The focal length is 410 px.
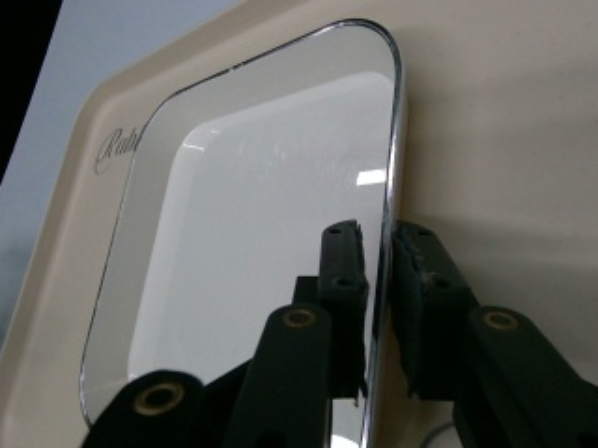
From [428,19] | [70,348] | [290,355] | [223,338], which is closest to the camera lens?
[290,355]

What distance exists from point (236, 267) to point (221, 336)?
28mm

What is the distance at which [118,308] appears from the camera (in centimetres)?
20.0

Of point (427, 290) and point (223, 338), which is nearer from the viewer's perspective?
point (427, 290)

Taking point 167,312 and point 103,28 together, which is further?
point 103,28

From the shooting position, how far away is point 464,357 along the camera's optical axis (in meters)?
0.067

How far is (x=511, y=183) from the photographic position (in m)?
0.102

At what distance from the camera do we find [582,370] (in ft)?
0.269

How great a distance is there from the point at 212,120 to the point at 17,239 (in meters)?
0.280

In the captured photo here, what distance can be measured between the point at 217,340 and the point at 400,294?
104 mm

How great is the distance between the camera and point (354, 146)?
12.9 centimetres

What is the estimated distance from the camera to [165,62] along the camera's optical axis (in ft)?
0.829

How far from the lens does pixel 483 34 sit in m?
0.117

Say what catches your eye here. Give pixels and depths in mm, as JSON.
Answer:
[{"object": "beige tray", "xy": [546, 140], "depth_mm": 98}]

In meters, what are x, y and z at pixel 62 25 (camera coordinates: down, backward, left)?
(-0.221, -0.472, 0.261)

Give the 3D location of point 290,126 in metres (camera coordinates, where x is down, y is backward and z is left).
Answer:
(-0.040, -0.166, 0.003)

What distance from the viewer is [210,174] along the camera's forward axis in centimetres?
19.4

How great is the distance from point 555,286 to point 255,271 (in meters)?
0.104
